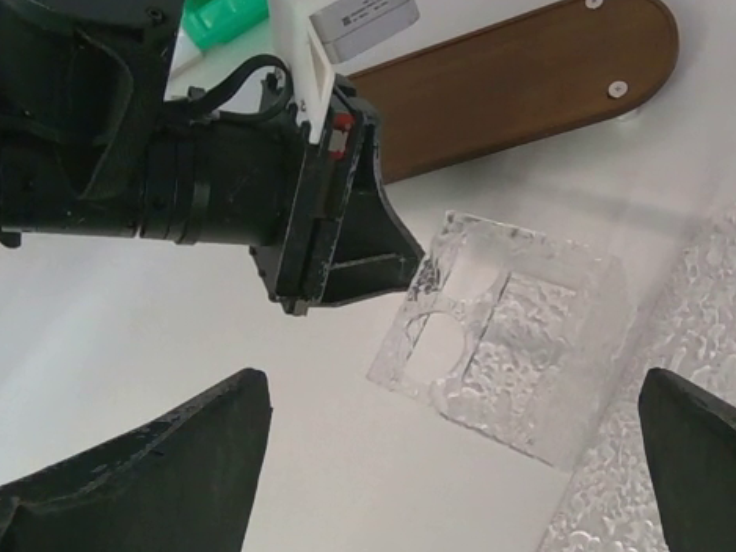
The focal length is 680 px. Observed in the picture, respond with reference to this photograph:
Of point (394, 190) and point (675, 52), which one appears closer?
point (675, 52)

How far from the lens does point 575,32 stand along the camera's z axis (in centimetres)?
43.5

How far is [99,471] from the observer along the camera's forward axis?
93mm

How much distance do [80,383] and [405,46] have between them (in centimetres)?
36.9

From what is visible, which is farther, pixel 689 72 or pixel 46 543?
pixel 689 72

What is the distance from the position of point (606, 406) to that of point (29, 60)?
0.990 feet

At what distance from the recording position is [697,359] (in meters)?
0.343

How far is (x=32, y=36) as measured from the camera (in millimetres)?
216

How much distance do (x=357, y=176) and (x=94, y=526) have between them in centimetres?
24.4

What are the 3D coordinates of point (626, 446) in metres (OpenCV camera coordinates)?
(0.139, 0.091, 0.343)

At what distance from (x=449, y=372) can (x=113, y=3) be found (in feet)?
0.889

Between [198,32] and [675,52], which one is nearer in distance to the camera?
[675,52]

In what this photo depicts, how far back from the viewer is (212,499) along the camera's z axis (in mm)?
118

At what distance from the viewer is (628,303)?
0.374 meters

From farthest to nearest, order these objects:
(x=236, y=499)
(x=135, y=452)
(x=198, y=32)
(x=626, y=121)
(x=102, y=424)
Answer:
(x=198, y=32)
(x=102, y=424)
(x=626, y=121)
(x=236, y=499)
(x=135, y=452)

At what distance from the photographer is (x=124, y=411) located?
53.1 centimetres

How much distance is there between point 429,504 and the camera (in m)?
0.385

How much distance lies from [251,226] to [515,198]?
0.202 meters

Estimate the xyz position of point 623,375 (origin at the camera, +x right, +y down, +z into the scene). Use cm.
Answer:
(14.2, 5.5, 35.9)

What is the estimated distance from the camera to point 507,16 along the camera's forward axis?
505 millimetres

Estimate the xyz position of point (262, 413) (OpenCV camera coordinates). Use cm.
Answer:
(-2.2, 3.0, 14.9)

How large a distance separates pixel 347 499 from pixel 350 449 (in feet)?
0.100

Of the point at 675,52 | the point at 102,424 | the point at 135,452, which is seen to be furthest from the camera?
the point at 102,424
